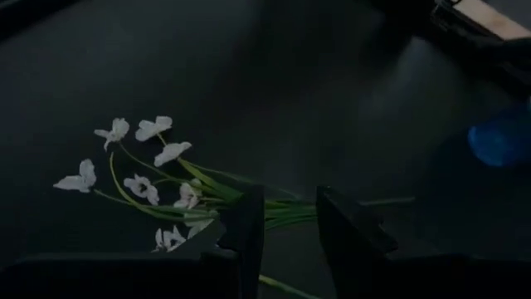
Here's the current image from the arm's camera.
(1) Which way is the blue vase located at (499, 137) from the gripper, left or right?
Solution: Right.
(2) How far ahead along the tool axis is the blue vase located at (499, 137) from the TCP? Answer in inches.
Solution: 8.9 inches.
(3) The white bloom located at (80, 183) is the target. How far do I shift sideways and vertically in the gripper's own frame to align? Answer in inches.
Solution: 7.4 inches to the left / 2.3 inches down.
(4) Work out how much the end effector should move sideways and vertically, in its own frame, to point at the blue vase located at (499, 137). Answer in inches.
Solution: 11.1 inches to the right / 1.7 inches down.
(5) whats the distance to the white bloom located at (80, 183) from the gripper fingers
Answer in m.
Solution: 0.238 metres.
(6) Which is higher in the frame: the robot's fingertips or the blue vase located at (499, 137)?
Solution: The blue vase located at (499, 137).
